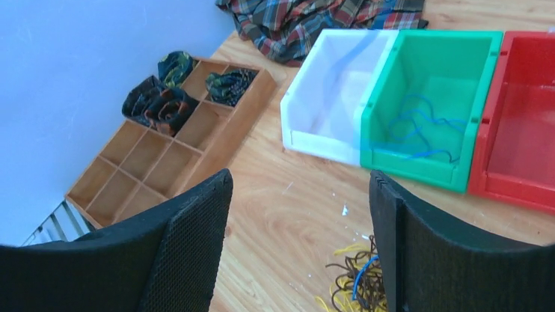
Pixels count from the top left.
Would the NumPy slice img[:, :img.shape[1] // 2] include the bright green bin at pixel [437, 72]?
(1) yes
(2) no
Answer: (2) no
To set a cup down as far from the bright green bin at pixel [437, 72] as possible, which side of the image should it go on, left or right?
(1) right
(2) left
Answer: (2) left
